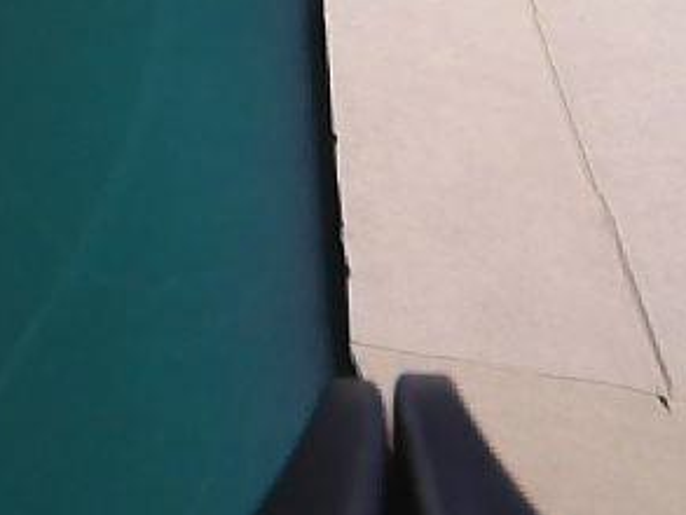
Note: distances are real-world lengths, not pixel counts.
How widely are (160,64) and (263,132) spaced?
5.4 cm

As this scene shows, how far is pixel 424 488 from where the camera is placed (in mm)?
94

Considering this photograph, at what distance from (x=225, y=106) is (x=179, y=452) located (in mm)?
146

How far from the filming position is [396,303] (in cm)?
35.0

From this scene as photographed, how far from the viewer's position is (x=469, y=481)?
95 millimetres

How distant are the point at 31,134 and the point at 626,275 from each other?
8.03 inches

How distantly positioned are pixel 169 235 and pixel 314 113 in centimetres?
7.9

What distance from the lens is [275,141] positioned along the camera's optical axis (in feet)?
1.318

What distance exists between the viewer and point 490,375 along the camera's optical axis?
33.2 centimetres

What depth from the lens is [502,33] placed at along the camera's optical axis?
0.448 meters

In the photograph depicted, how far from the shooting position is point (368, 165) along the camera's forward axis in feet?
1.281

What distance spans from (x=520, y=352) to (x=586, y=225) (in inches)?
2.36

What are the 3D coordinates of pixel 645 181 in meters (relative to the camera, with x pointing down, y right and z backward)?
(-0.026, 0.104, -0.395)

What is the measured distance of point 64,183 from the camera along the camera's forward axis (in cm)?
38.2

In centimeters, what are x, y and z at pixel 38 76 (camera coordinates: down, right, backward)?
(-6.6, -11.0, -42.0)

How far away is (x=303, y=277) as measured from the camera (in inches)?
14.15

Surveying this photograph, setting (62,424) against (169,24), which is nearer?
(62,424)

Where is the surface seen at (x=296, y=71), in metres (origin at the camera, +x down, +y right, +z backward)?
(-0.070, -0.018, -0.431)

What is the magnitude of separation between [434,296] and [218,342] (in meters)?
0.066

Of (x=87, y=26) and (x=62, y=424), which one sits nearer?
(x=62, y=424)
